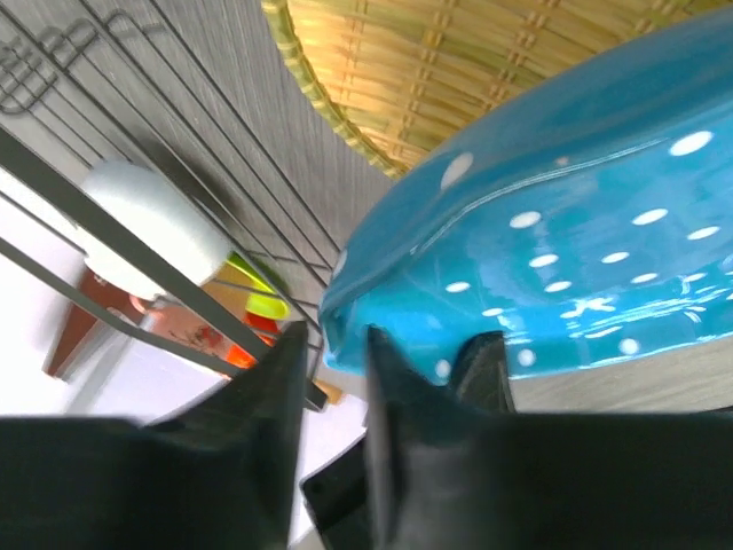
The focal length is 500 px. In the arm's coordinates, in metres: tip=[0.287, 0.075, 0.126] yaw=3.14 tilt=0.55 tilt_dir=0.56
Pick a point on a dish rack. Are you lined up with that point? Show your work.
Dish rack: pixel (29, 83)
Where the gripper would land: (341, 318)
Gap right in the image ≈ -0.304 m
Gap up in the image ≈ -0.127 m, ignoring height (the point only appears above the landing spot because of the viewpoint)
Image right, in the arm's axes = (cos(yaw), sin(yaw)) = (cos(3.14), sin(3.14)) = (-1.000, 0.002)
Image up, in the arm's axes = (-sin(yaw), cos(yaw)) = (-0.002, -1.000)
Move = gap right × image right + gap up × image up = -0.304 × (-1.000, 0.002) + (-0.127) × (-0.002, -1.000) = (0.304, 0.126) m
New position = tip + move = (0.287, 0.075) + (0.304, 0.126) = (0.591, 0.201) m
Distance to move = √(0.304² + 0.126²) = 0.329 m
Lined up (within 0.02 m)? 0.329 ≥ 0.02, so no
